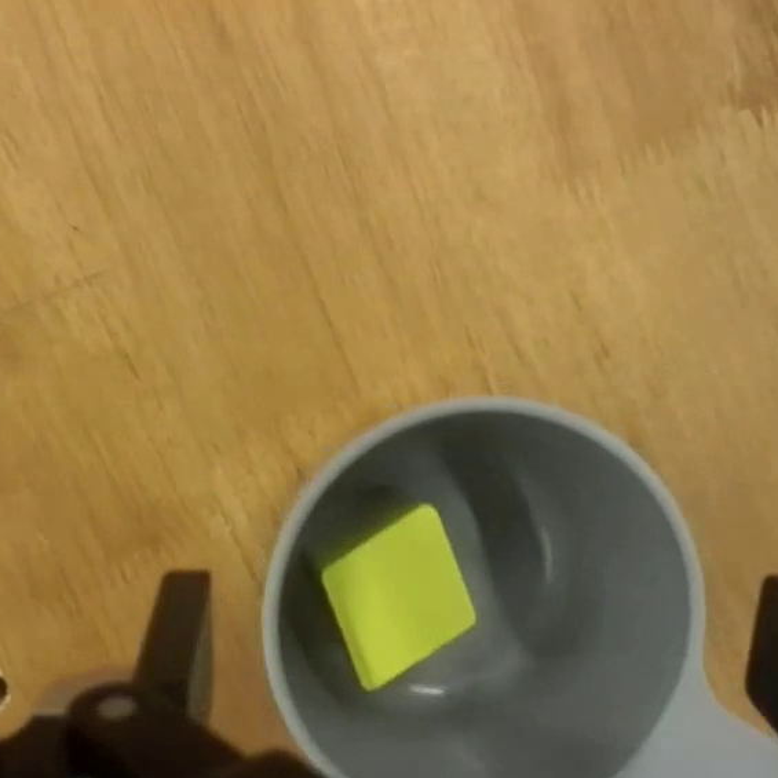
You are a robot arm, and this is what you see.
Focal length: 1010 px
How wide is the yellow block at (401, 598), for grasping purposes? Roughly 31 mm.
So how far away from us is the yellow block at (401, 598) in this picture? 228 mm or so.
